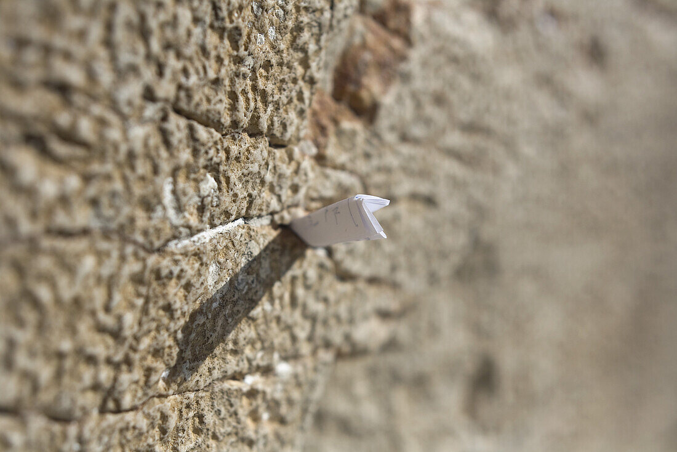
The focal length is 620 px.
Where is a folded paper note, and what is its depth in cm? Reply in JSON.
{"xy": [342, 221], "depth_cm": 24.9}
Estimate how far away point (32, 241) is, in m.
0.182
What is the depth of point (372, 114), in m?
0.348
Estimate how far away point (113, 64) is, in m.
0.191
